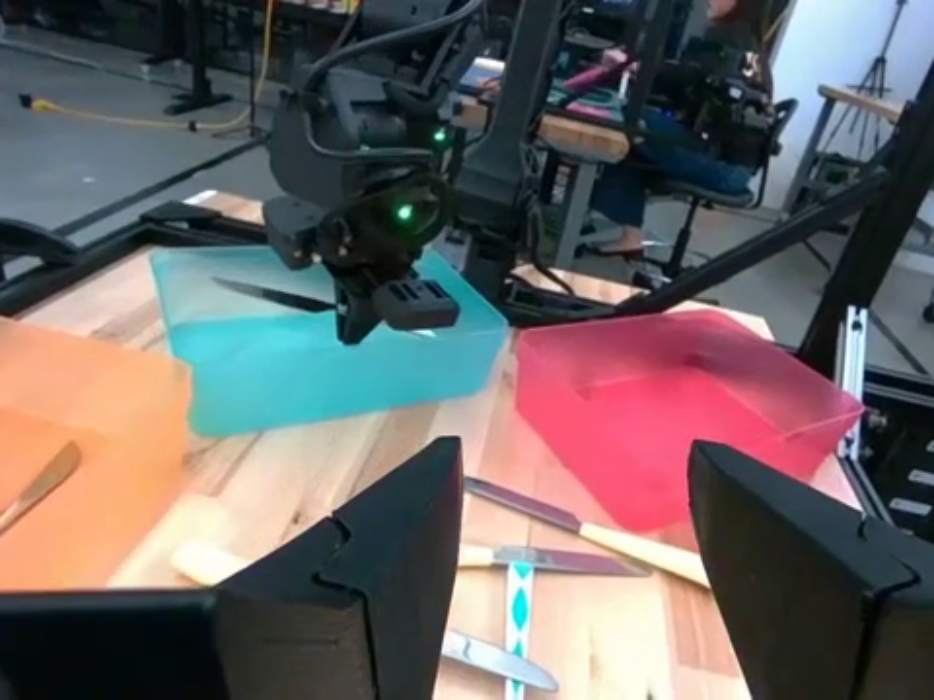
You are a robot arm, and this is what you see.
Compute the distance along the gripper's forward axis from the finger tips to the blade at (466, 650). I need it in m. Answer in a sentence. Answer: The blade at (466, 650) lies ahead of the gripper tips, along the gripper axis, by 0.163 m.
Need to know: does aligning with the blade at (466, 650) require a leftward move of the jaws? Answer: yes
How do I reposition the tool tip sideways and up or down so it's aimed at the knife at (652, 553) (m)? Answer in a sentence. Answer: The planar move that aligns the end effector with the knife at (652, 553) is 0.078 m to the right and 0.210 m down.
how far do the fingers have to go forward to get to the knife at (652, 553)
I need it in m. Answer in a sentence. Answer: Only counting the approach direction, the knife at (652, 553) is forward of the fingertip plane by 0.252 m.
